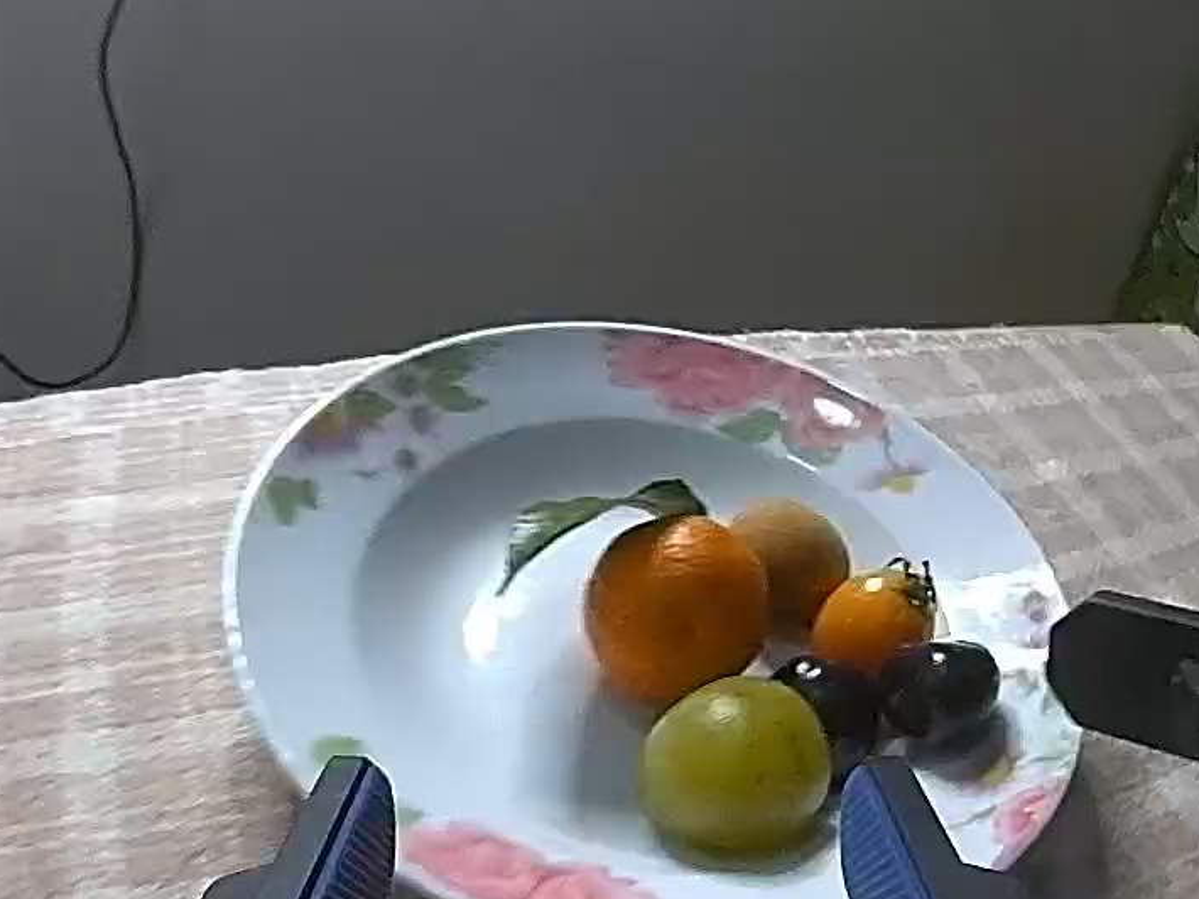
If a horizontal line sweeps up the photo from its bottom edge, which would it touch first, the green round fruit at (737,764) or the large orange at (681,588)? the green round fruit
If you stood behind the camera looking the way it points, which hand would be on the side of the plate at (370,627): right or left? left
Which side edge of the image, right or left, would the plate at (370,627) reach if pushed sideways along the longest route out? right
